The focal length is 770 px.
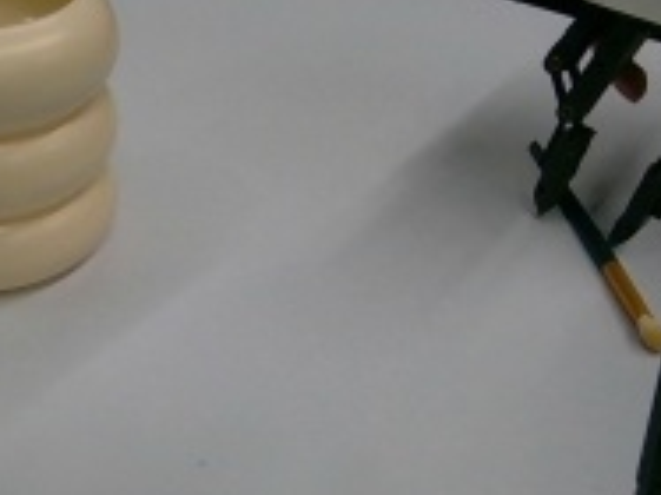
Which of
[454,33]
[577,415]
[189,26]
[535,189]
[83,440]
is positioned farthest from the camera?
[454,33]

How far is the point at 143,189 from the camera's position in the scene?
13.66 inches

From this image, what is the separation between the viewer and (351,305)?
31.0 cm

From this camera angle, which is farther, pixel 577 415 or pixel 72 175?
pixel 577 415

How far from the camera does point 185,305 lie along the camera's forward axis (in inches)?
11.47

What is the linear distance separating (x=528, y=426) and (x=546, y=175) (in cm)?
14.0

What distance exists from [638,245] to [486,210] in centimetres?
6.9

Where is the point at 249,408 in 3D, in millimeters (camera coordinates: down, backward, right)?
(55, -257, -28)

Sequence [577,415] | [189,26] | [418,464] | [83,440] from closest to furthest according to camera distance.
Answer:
[83,440], [418,464], [577,415], [189,26]

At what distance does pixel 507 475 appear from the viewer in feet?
0.845

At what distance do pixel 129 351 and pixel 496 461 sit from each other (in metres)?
0.130

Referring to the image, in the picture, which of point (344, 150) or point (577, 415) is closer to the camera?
point (577, 415)

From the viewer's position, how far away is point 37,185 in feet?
0.820

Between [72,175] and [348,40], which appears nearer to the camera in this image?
[72,175]

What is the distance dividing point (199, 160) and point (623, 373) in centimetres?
20.6

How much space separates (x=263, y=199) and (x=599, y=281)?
0.149 m

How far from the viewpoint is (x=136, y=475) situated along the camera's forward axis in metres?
0.227

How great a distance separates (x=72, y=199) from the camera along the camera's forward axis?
272mm

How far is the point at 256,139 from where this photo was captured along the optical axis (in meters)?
0.400

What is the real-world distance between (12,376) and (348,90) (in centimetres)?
27.7

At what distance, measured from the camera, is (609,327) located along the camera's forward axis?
0.329 m

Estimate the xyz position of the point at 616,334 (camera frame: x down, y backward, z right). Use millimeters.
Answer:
(35, -326, 111)

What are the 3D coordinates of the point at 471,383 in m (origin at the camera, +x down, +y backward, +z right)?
(0.050, -0.288, 0.050)
